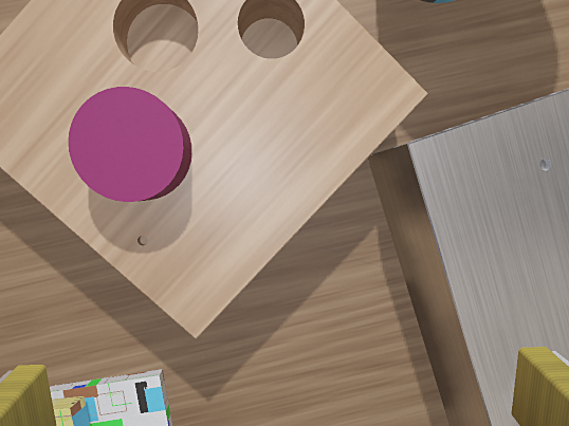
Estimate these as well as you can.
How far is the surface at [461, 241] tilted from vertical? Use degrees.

90

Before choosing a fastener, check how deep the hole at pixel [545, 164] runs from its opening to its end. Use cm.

0.4

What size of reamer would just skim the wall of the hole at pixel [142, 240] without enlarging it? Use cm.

0.4

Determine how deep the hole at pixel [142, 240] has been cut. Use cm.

0.4

